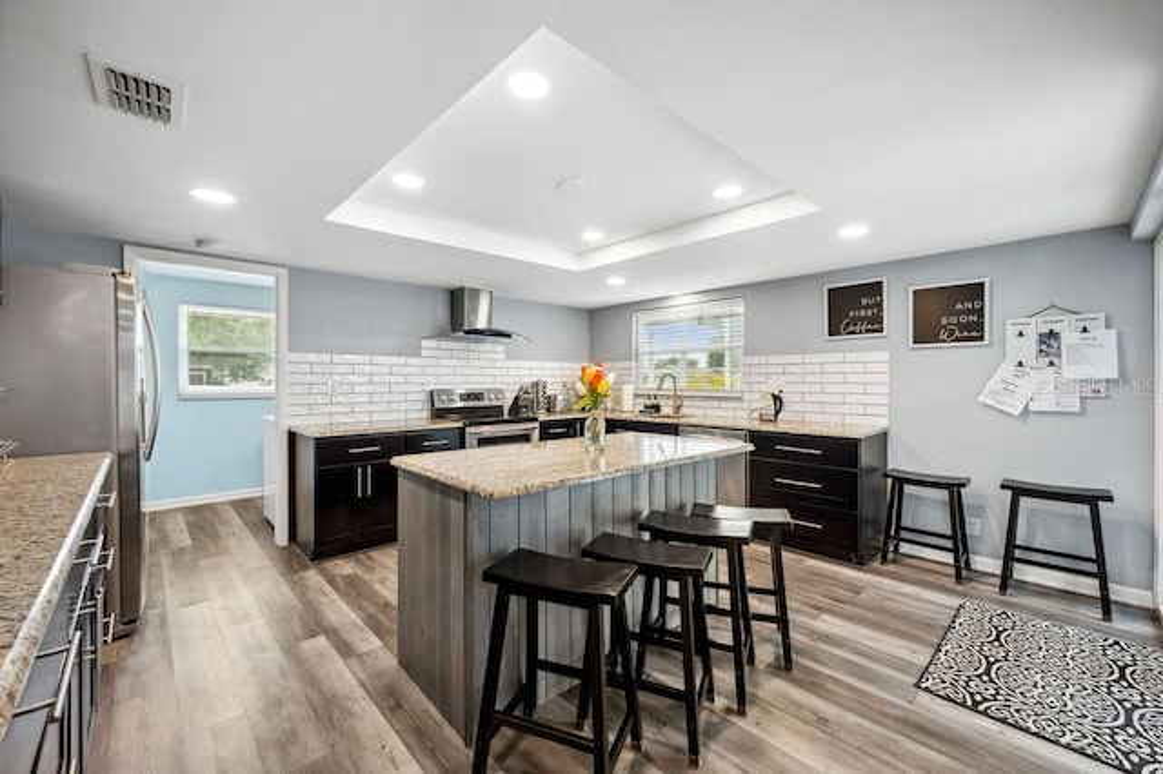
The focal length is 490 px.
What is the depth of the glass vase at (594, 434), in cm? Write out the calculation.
Edges: (595, 409), (594, 454)
True span ~ 22.3 cm
Apparent span = sqrt((595 - 594)**2 + (454 - 409)**2) = 45 px
Depth = focal length * true span / apparent span = 490 * 22.3 / 45 = 242.8 cm
